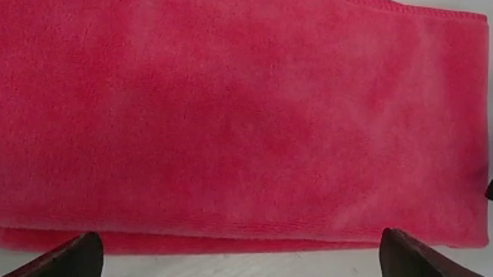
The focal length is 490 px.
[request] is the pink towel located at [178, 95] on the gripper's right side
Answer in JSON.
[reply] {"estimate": false}
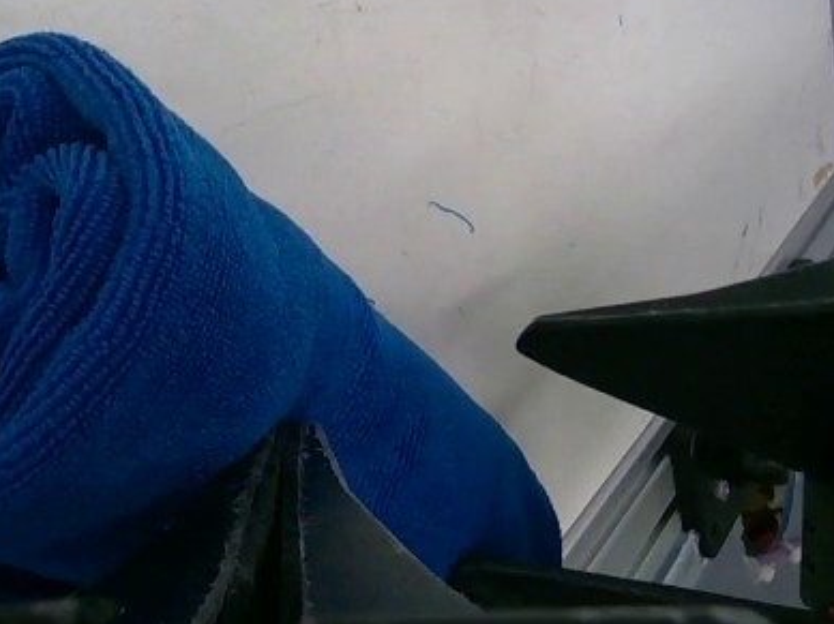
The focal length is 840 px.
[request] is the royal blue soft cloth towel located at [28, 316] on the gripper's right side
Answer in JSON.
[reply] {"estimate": false}
